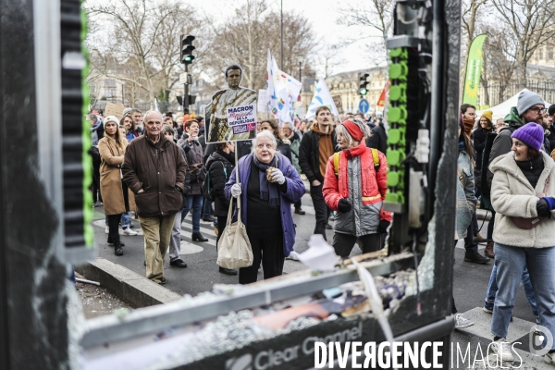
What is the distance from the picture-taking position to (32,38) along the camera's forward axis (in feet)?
4.00

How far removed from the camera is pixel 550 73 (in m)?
61.7

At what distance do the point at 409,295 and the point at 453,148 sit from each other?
0.61 meters

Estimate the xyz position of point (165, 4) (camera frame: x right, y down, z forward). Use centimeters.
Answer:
(-775, -1248, 3775)

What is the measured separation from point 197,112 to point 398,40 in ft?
228

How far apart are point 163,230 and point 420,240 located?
4536mm

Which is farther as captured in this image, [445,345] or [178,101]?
[178,101]

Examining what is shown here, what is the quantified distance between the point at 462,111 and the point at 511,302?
4066mm

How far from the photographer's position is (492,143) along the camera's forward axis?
612cm

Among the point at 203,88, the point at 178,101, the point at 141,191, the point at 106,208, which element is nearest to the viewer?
the point at 141,191

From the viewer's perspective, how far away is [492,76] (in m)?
45.2

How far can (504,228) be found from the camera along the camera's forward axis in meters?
4.17

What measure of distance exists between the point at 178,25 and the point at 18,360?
44.3 metres

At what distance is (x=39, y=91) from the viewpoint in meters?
1.22

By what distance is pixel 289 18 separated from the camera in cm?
4575

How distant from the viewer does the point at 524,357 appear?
430 cm

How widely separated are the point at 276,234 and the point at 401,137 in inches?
115

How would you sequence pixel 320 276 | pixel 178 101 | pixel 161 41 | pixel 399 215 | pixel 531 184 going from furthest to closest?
pixel 161 41, pixel 178 101, pixel 531 184, pixel 399 215, pixel 320 276

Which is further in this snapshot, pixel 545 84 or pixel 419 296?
pixel 545 84

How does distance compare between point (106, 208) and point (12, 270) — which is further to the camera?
point (106, 208)

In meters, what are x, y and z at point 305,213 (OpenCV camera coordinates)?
(0.57, 0.57, 11.09)

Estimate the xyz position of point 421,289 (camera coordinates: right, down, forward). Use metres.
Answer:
(0.53, 0.39, 2.03)

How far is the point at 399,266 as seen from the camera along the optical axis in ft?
6.57
